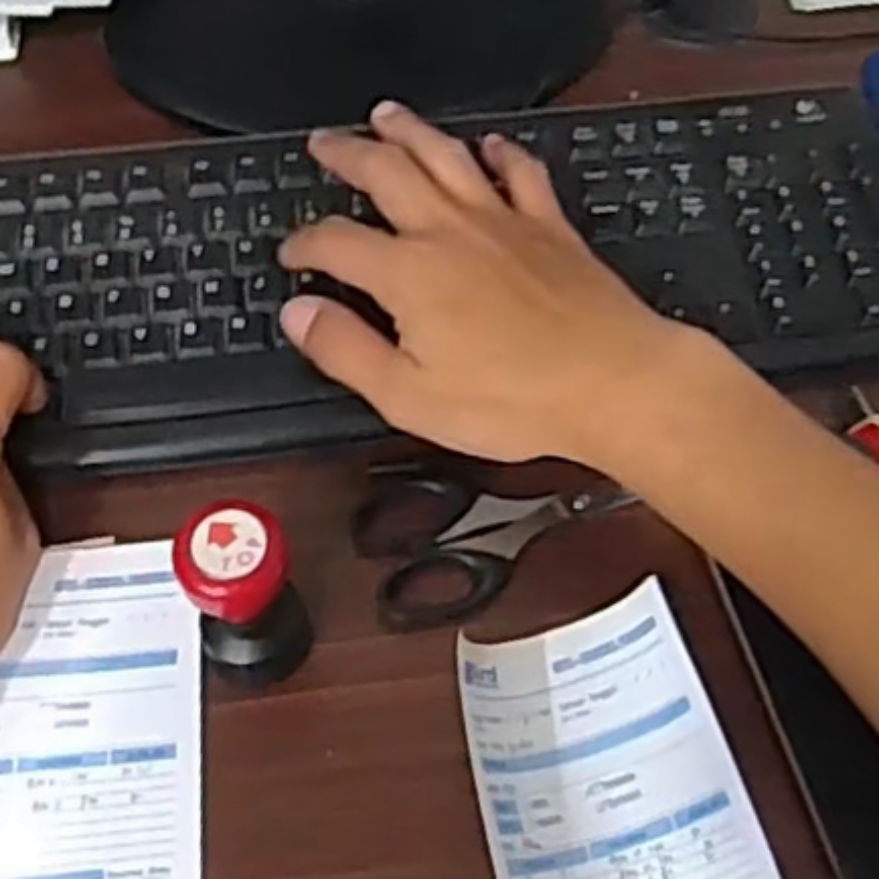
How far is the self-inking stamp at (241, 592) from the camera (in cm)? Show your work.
Opposite edges: (212, 503), (268, 682)
Real size: about 6.2 cm
Size in pixels = sqrt((268 - 212)^2 + (682 - 503)^2) = 188 px
Focal length: about 1230 px
Distance from the camera = focal length * real size / size in pixels = 1230 * 6.2 / 188 = 40.6 cm
